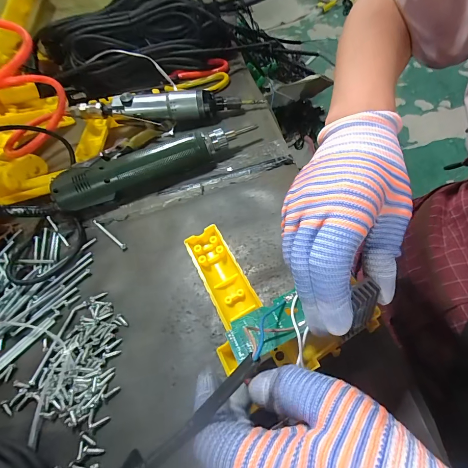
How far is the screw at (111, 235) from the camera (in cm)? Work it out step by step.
Opposite edges: (93, 220), (126, 250)
Actual span across the view ≈ 5.0 cm
Span in the image = sqrt((126 - 93)^2 + (250 - 220)^2) = 45 px
Focal length ≈ 290 px
Depth = focal length * actual span / span in the image = 290 * 5.0 / 45 = 32.2 cm
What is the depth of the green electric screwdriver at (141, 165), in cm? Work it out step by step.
Opposite edges: (50, 188), (256, 127)
Actual span across the view ≈ 26.8 cm
Span in the image = sqrt((256 - 50)^2 + (188 - 127)^2) = 215 px
Depth = focal length * actual span / span in the image = 290 * 26.8 / 215 = 36.1 cm
